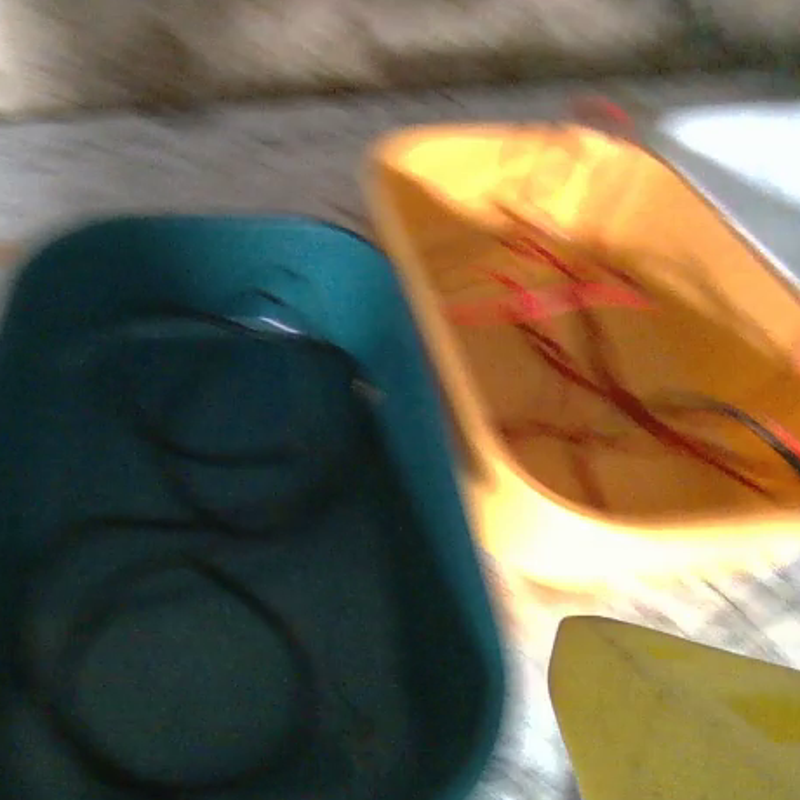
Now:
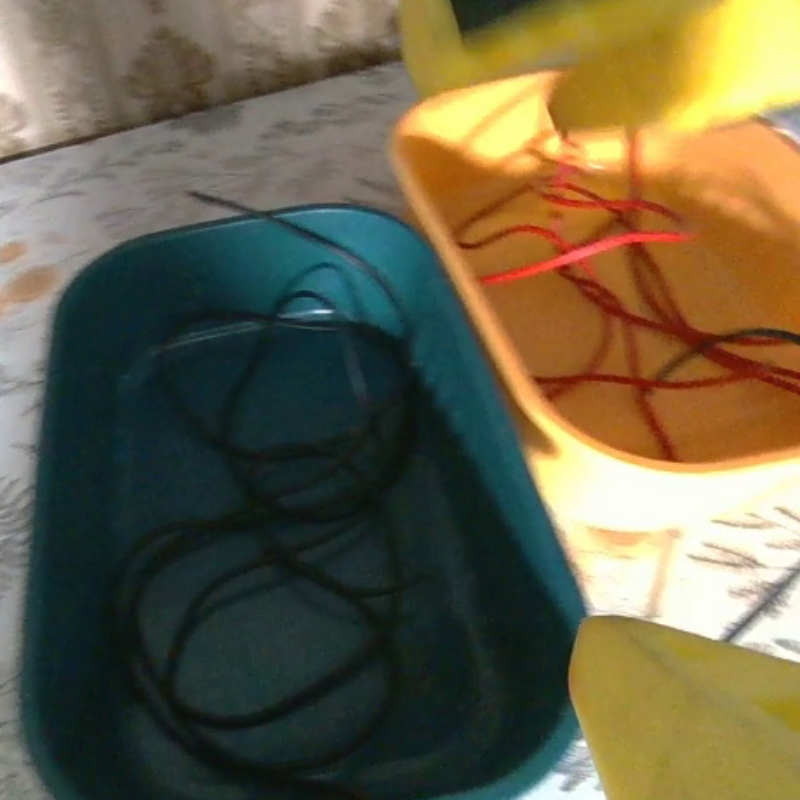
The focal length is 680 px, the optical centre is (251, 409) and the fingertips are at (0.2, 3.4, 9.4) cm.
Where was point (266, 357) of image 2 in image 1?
[215, 358]
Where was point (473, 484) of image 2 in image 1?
[410, 518]
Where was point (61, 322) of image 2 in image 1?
[13, 294]
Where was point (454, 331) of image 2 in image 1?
[408, 359]
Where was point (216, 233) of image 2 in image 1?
[187, 227]
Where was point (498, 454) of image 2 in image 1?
[438, 490]
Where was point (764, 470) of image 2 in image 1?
[689, 535]
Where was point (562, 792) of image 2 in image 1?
out of view
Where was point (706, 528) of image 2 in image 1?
[630, 585]
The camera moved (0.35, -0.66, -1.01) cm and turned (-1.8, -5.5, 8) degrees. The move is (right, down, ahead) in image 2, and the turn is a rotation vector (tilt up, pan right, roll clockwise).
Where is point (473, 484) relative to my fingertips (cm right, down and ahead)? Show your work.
In image 1: (410, 518)
Lens distortion: small
Without the rotation = (410, 518) rotated by (1.8, 5.5, -8) degrees = (492, 471)
Disparity in x = 492 − 473 = 19 px
Pixels from centre = 492 − 251 = 241 px
Depth = (focal length × move right − pixels from centre × move ahead) / disparity = (680 × 0.35 − 241 × (-1.01)) / 19 = (238 − (-243.41)) / 19 = 481.41 / 19 = 25.3 cm
Right of the camera = (x − centre x) × depth / focal length = (473 − 251) × 25.3 / 680 = 8.3 cm
Down from the camera = (y − centre y) × depth / focal length = (484 − 409) × 25.3 / 680 = 2.8 cm
From the fingertips = (right, down, depth) − fingertips = (8.3, 2.8, 25.3) − (0.2, 3.4, 9.4) = (8.1, -0.6, 15.9) cm
Would closing now pinch that exact spot? no
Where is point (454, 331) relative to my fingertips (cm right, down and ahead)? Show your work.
In image 1: (408, 359)
Lens distortion: small
Without the rotation = (408, 359) rotated by (1.8, 5.5, -8) degrees = (469, 309)
Disparity in y = 309 − 331 = -22 px
Pixels from centre = 309 − 409 = -100 px
Depth = (focal length × move down − pixels from centre × move ahead) / disparity = (680 × (-0.66) − (-100) × (-1.01)) / (-22) = (-448.8 − 101) / (-22) = -549.8 / (-22) = 25.0 cm
Right of the camera = (x − centre x) × depth / focal length = (454 − 251) × 25.0 / 680 = 7.5 cm
Down from the camera = (y − centre y) × depth / focal length = (331 − 409) × 25.0 / 680 = -2.9 cm
From the fingertips = (right, down, depth) − fingertips = (7.5, -2.9, 25.0) − (0.2, 3.4, 9.4) = (7.3, -6.3, 15.6) cm
Would closing now pinch that exact spot? no
